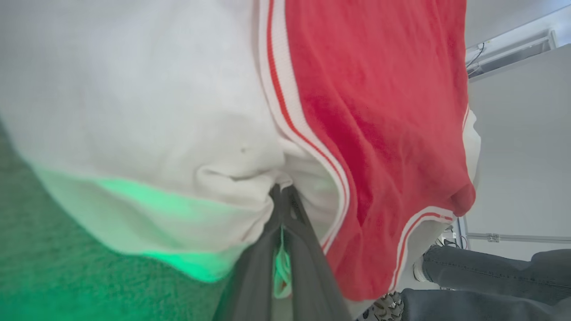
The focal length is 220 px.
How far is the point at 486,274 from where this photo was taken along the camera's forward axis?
0.679 meters

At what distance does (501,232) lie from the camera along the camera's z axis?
1.197 meters

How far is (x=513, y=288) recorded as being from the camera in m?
0.625

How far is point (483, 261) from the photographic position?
2.302 feet

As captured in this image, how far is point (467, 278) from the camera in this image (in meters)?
0.716

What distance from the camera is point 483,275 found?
683 mm

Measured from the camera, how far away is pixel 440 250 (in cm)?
80.6
